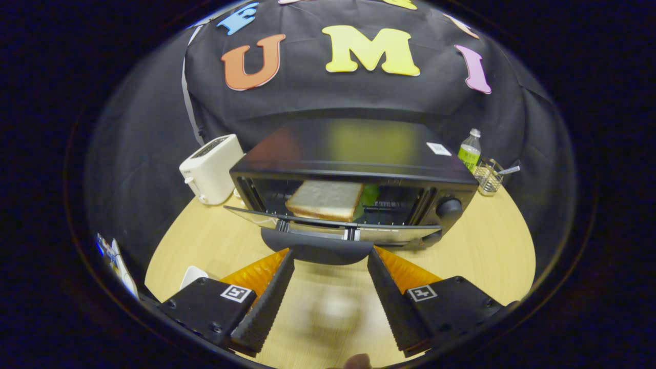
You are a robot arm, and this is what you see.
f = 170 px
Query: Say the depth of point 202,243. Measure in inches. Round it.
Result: 11 in
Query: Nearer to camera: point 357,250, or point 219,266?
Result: Point 357,250
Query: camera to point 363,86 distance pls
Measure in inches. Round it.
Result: 19 in
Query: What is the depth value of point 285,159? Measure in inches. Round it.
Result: 8 in
